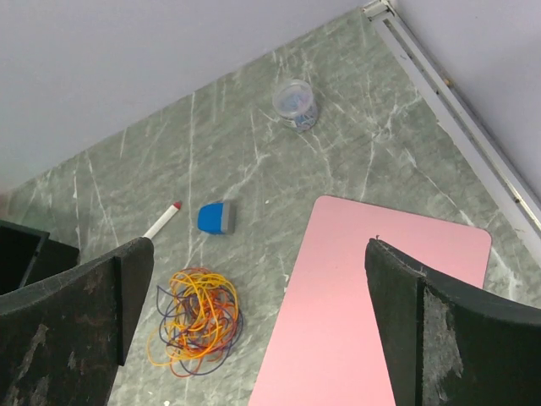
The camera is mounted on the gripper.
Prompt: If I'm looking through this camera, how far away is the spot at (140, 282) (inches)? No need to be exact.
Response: 5 in.

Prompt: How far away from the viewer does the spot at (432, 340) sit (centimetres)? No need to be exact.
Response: 9 cm.

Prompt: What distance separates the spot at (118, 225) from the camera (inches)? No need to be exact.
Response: 24 in.

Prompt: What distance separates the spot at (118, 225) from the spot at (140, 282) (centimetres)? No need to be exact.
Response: 52 cm.

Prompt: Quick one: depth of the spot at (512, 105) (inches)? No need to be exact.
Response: 17 in.

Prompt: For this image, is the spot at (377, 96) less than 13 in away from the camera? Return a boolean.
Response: False

